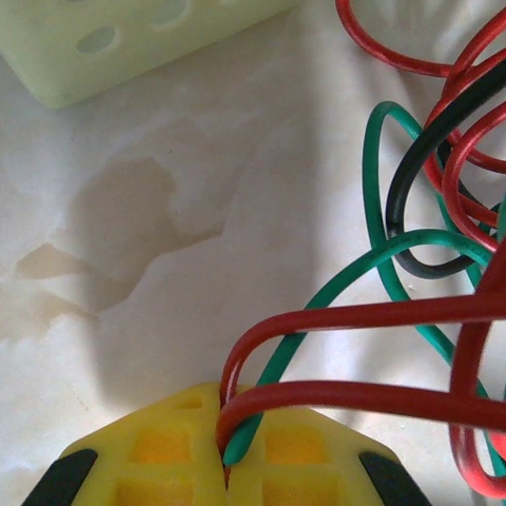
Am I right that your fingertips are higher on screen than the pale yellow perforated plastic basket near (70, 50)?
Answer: No.
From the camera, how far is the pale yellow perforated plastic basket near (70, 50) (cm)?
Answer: Around 7 cm.
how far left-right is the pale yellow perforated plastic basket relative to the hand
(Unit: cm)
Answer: Left by 3 cm.
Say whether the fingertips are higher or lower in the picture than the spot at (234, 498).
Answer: Higher.
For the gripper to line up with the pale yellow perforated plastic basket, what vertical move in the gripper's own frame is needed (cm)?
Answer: Up by 7 cm.
